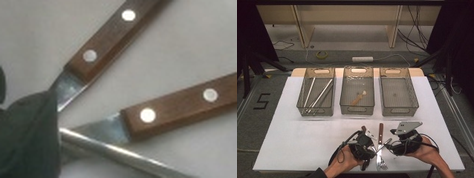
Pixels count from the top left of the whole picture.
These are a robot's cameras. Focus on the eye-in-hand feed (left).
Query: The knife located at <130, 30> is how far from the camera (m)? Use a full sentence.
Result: The estimated depth of the knife located at <130, 30> from the camera is 0.179 metres.
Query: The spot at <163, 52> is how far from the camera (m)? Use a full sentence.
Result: The estimated depth of the spot at <163, 52> from the camera is 0.185 metres.
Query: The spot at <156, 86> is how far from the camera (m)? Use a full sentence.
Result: The estimated depth of the spot at <156, 86> from the camera is 0.177 metres.
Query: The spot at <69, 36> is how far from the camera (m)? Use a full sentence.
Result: The estimated depth of the spot at <69, 36> from the camera is 0.189 metres.
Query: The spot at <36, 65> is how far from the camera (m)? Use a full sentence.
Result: The estimated depth of the spot at <36, 65> from the camera is 0.182 metres.
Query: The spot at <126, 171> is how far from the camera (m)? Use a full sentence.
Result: The estimated depth of the spot at <126, 171> from the camera is 0.161 metres.
